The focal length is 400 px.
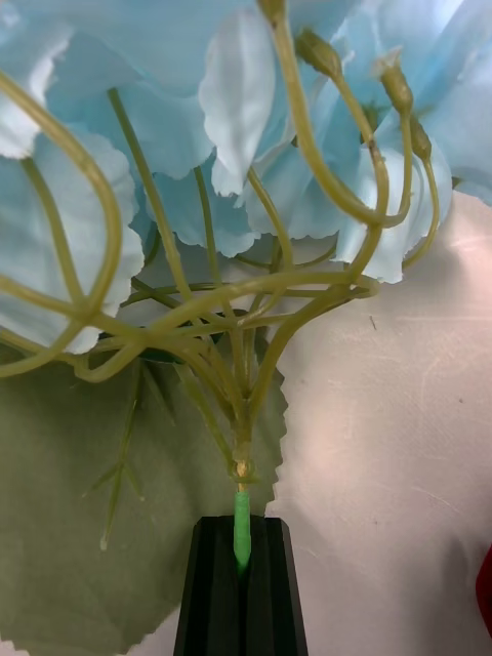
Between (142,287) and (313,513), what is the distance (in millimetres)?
79

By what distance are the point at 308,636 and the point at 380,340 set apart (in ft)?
0.266

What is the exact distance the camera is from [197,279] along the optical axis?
4.81 inches

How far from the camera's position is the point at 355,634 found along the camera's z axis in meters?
0.104

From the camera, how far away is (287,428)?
0.365 ft

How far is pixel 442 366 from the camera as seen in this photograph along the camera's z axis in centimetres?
11.4

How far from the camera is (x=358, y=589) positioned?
10.6 centimetres

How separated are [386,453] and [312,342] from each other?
37 millimetres

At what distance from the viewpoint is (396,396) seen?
0.113m

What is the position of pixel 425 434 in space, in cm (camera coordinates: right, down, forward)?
(5.1, 3.0, 11.1)

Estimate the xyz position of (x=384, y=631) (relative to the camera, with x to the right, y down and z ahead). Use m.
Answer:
(0.037, 0.080, 0.105)

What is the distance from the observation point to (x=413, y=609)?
0.105 meters

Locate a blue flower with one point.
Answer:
(205, 134)

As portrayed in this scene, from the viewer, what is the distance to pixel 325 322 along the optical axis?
0.115m

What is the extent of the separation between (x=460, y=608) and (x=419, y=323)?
77 mm
